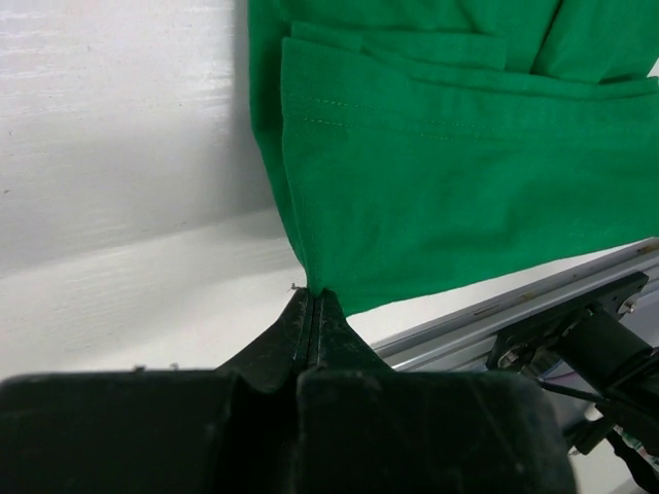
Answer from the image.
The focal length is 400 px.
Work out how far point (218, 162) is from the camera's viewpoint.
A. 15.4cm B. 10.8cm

A

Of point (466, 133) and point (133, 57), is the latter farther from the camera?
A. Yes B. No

B

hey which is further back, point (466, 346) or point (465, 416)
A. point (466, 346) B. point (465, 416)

A

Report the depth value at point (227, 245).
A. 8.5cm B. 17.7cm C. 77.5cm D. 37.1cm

B

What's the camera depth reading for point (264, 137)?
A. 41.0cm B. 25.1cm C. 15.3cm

C

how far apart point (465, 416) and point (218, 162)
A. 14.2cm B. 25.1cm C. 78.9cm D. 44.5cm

A

